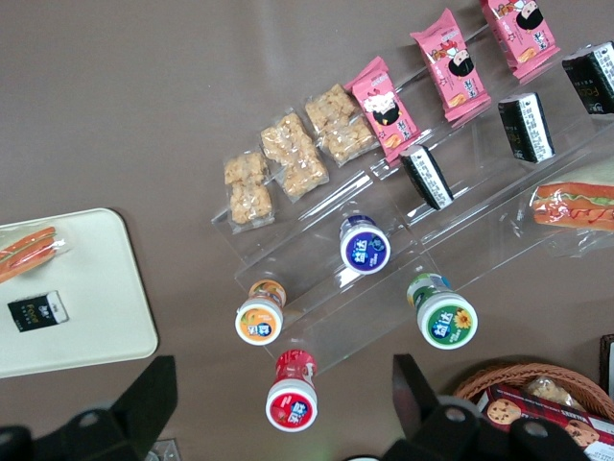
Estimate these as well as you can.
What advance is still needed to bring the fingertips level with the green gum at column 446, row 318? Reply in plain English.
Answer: Along the gripper's pointing direction, the green gum at column 446, row 318 lies ahead of the fingertips by 20.1 cm.
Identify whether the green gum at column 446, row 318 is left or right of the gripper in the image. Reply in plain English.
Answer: To center on the green gum at column 446, row 318, the arm must translate right.
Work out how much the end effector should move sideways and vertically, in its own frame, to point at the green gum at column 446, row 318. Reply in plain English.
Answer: To line the gripper up with the green gum at column 446, row 318 in its own frame, it should move 14.1 cm to the right and 5.8 cm down.
